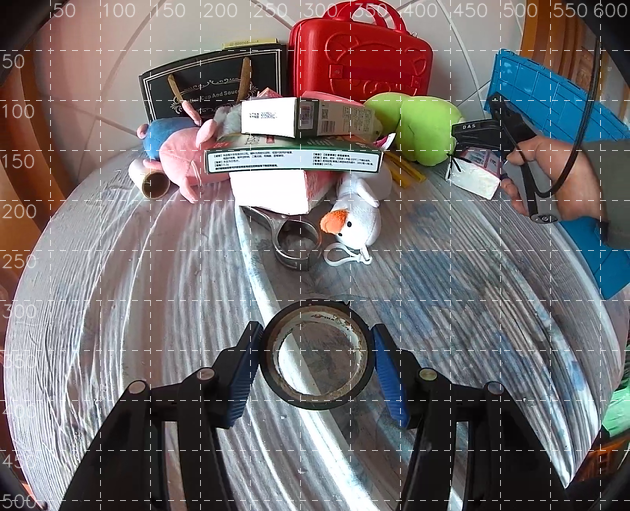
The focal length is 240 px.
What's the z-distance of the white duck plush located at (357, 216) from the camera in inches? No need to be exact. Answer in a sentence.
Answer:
The estimated depth of the white duck plush located at (357, 216) from the camera is 9 inches.
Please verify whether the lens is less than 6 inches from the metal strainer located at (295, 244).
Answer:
no
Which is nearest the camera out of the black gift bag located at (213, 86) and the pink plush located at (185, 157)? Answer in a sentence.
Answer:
The black gift bag located at (213, 86) and the pink plush located at (185, 157) differ in depth, and the closer of them is the pink plush.
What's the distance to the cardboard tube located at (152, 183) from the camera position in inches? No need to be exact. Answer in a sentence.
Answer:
Along the camera's viewing axis, the cardboard tube located at (152, 183) is 11 inches out.
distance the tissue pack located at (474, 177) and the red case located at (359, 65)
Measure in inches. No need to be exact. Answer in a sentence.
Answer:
Measured point to point, the tissue pack located at (474, 177) and the red case located at (359, 65) are 11 inches apart.
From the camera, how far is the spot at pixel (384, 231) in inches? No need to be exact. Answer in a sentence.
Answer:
From where the picture was taken, the spot at pixel (384, 231) is about 10 inches away.
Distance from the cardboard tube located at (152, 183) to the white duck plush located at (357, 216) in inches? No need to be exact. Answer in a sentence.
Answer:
The actual distance between the white duck plush located at (357, 216) and the cardboard tube located at (152, 183) is close to 11 inches.
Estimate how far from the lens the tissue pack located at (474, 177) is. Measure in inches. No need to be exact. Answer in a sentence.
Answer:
Seen from the camera, the tissue pack located at (474, 177) lies at a depth of 11 inches.
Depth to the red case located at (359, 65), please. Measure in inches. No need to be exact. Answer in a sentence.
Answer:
Looking through the camera, the red case located at (359, 65) is about 13 inches away.
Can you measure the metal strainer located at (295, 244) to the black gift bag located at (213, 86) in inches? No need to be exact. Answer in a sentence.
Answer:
The vector from the metal strainer located at (295, 244) to the black gift bag located at (213, 86) has a length of 14 inches.
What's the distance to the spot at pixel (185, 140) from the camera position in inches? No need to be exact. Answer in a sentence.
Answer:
Relative to the camera, the spot at pixel (185, 140) sits at a depth of 9 inches.
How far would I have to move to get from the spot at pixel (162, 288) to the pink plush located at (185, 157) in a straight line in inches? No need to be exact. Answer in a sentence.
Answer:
The distance from the spot at pixel (162, 288) to the pink plush located at (185, 157) is 6 inches.
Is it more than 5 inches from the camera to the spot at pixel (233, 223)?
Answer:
yes
